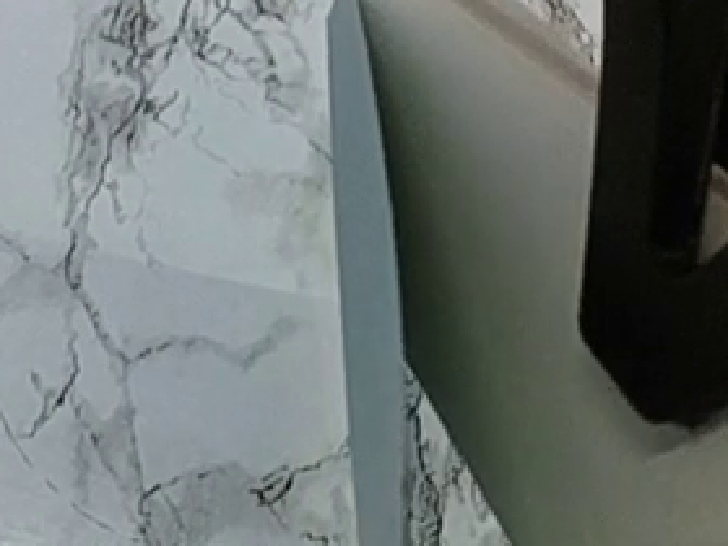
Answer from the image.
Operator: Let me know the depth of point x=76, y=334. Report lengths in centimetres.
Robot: 25.8
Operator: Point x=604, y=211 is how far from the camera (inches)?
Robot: 3.2
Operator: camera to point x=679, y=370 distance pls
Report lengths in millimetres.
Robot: 75
